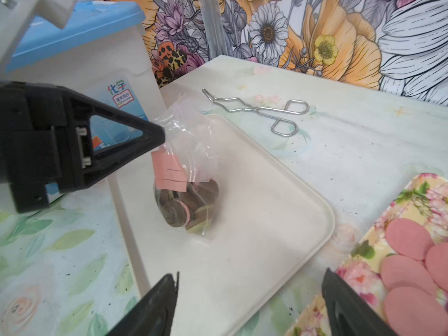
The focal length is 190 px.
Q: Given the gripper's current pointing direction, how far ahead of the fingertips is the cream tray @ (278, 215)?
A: 5.2 inches
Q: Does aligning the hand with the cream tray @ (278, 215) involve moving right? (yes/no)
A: Yes
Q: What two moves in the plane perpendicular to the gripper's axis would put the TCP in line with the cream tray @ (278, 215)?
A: 1.3 inches right and 2.6 inches down
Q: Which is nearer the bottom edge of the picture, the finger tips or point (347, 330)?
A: Point (347, 330)
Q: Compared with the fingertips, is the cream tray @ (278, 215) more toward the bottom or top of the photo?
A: Top
